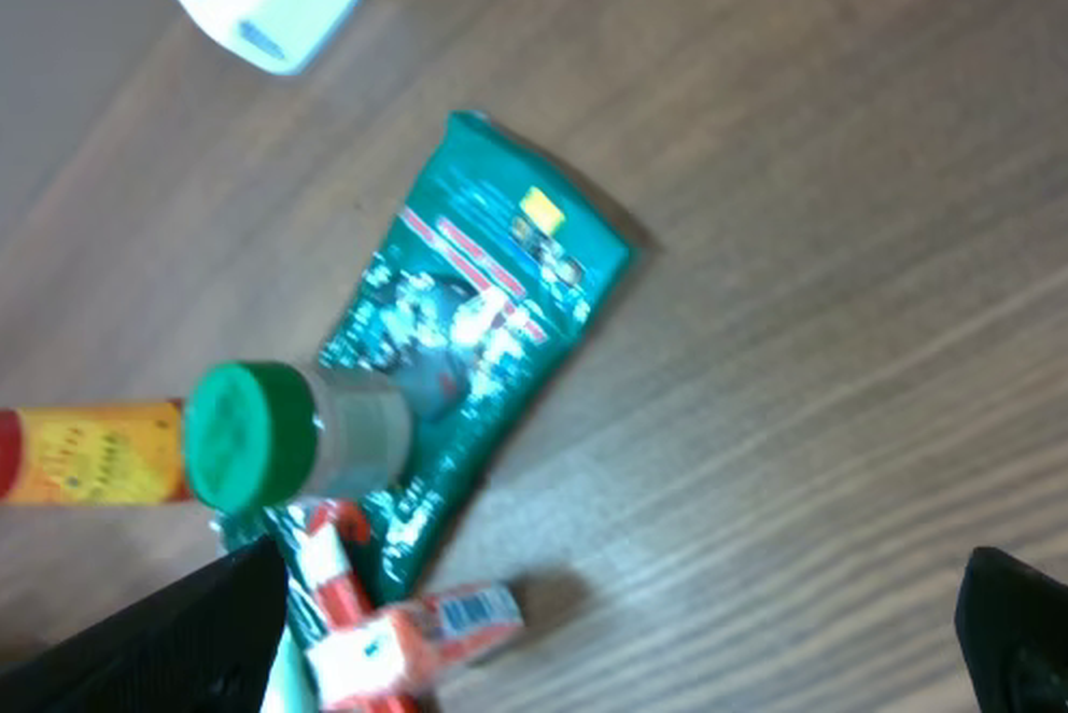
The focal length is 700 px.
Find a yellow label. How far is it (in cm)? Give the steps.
Position in the image: (104, 457)
Opposite edges: (93, 408), (93, 502)
Span in the image = 502 - 408 = 94 px
Actual span ≈ 4.9 cm
Depth = focal length × actual span / span in the image = 700 × 4.9 / 94 = 36.5 cm
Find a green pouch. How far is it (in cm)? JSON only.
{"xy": [502, 259], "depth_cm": 33.0}
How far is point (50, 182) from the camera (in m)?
0.612
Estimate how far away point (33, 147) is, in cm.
59.8
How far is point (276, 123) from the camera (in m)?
0.460
